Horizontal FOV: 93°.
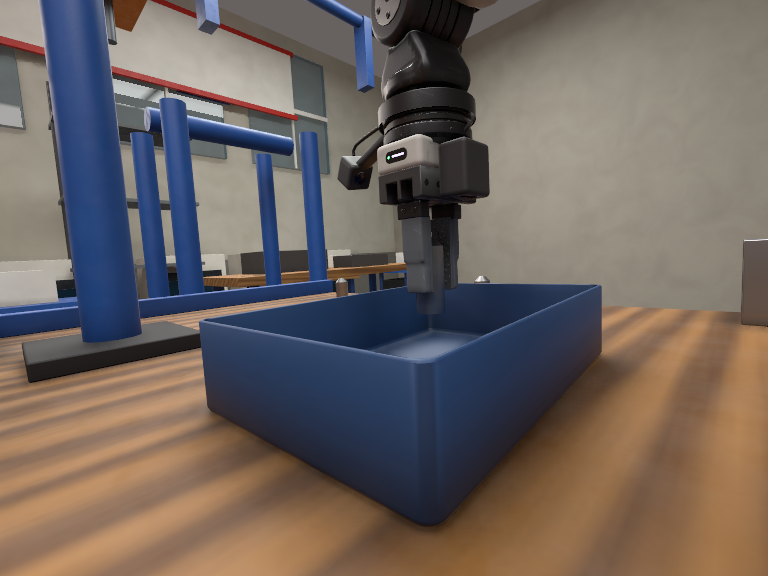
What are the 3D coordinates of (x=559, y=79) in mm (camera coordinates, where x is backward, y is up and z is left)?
(-4645, 2650, -2231)

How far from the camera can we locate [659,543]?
11.4 centimetres

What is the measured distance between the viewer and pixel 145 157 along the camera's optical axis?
1.10 metres

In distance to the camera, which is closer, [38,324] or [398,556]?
[398,556]

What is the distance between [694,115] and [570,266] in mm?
1967

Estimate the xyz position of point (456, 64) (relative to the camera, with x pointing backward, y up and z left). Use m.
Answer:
(-0.247, 0.151, -0.049)

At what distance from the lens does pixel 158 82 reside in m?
3.93

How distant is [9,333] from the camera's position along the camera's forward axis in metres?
0.57

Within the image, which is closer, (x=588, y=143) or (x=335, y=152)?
(x=588, y=143)

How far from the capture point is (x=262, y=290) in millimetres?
869

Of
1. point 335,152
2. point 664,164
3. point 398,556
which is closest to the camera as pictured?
point 398,556

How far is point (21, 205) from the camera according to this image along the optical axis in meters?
3.30

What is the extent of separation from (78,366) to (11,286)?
257.5cm

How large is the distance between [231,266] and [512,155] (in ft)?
13.23

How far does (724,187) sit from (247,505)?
5.11 meters

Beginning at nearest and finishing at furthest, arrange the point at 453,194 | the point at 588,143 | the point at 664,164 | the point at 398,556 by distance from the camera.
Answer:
the point at 398,556 < the point at 453,194 < the point at 664,164 < the point at 588,143

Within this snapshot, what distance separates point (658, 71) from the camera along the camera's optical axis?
12.999ft

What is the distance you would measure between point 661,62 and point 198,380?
213.35 inches

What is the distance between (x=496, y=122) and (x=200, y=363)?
227.92 inches

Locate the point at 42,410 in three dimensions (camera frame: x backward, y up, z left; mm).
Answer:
(-255, -86, 238)

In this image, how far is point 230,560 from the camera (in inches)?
4.61

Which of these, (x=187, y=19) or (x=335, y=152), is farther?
(x=335, y=152)

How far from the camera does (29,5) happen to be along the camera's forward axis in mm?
3213
